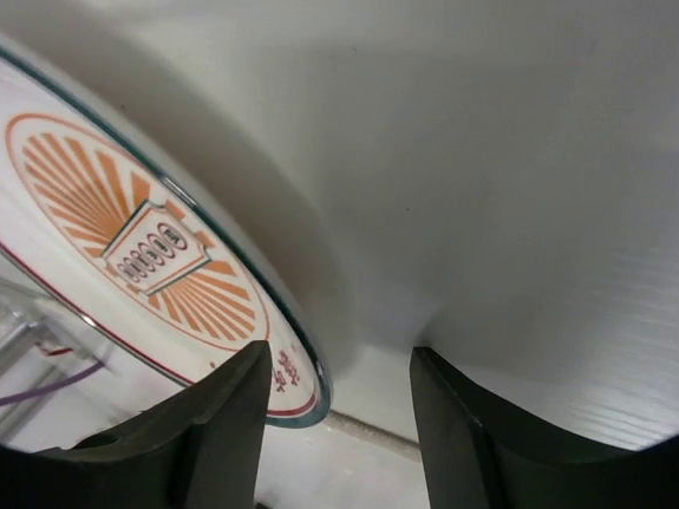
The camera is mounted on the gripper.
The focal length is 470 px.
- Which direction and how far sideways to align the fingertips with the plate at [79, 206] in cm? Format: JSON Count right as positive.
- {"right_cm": -9.6}
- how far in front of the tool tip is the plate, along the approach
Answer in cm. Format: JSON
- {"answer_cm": 5.5}
